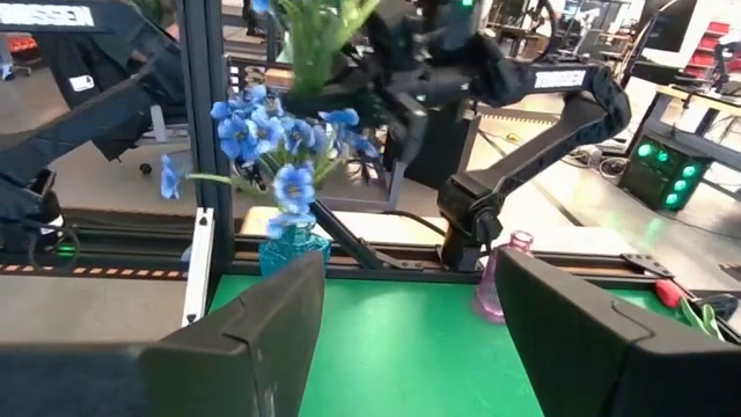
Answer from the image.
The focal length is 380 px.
<question>Suppose the purple vase @ (488, 306) gets towed away from the blue vase @ (286, 248). Which side of the purple vase @ (488, 306) is at the front, left or right?</question>
<answer>right</answer>
<question>Should I advise someone starting from the blue vase @ (286, 248) to search to the left in the image for the purple vase @ (488, 306)?</question>
<answer>no</answer>
